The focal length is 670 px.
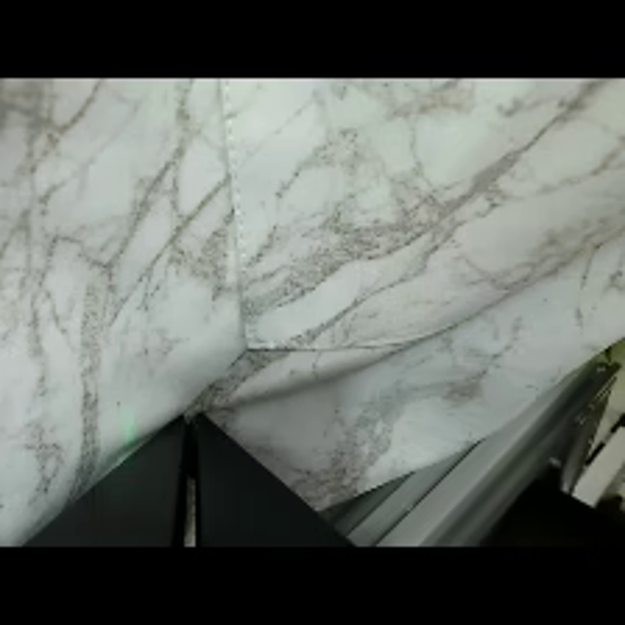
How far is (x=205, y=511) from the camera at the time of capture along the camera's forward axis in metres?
0.111

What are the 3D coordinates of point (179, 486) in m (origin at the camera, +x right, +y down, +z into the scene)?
(-0.021, 0.031, 0.130)

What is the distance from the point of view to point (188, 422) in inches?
6.15

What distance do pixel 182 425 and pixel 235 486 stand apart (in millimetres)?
37

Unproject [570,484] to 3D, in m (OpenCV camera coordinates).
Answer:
(0.172, 0.097, 0.409)

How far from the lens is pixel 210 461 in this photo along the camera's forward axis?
0.132m

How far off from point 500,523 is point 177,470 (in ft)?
1.010

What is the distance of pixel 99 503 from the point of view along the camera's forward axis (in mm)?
111

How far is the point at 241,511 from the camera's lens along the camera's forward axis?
110 mm

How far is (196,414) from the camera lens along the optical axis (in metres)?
0.160

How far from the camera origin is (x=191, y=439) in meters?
0.147

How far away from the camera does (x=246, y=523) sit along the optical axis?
0.348ft

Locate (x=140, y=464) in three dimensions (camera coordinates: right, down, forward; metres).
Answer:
(-0.029, 0.027, 0.130)

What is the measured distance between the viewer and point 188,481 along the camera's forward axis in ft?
0.468
